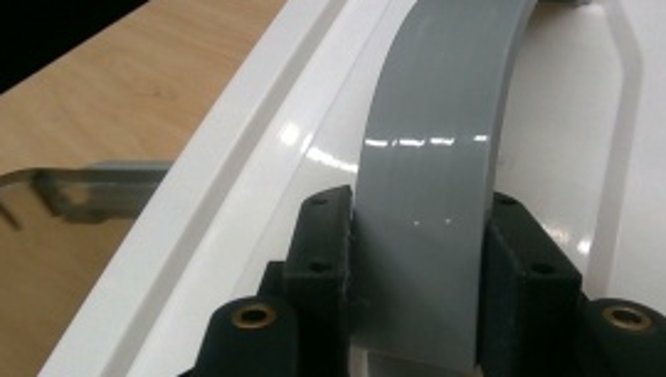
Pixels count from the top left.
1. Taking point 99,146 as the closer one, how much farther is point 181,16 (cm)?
about 12.0 centimetres
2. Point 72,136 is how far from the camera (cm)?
about 46.2 centimetres
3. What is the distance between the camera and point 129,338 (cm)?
about 11.9 centimetres
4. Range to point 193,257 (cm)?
about 13.8 centimetres
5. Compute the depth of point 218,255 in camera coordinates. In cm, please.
about 13.7 centimetres
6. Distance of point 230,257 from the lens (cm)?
about 13.4 centimetres
